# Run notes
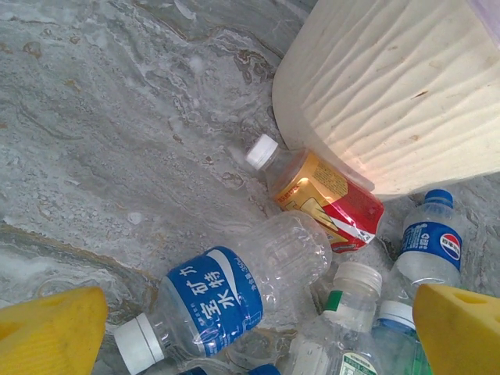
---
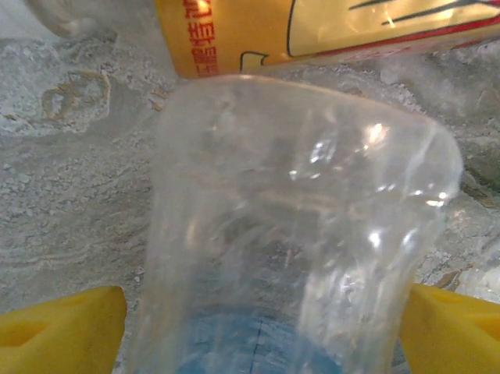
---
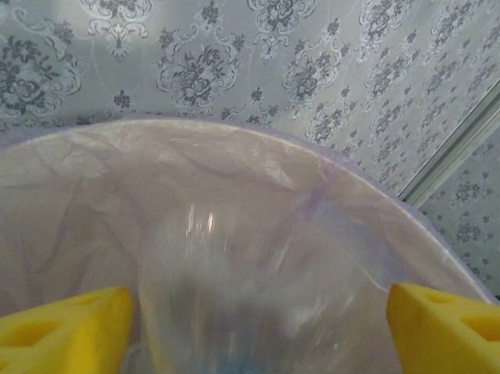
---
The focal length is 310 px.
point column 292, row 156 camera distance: 8 inches.
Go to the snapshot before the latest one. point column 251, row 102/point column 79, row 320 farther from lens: Point column 251, row 102.
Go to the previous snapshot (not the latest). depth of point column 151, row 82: 4 inches.
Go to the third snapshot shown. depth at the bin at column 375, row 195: 7 inches.
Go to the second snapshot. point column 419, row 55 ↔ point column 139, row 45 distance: 4 inches.
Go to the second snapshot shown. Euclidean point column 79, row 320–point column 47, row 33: 3 inches.
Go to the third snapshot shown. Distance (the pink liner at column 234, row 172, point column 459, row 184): 23 inches.
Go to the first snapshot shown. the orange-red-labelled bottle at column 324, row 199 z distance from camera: 10 inches.
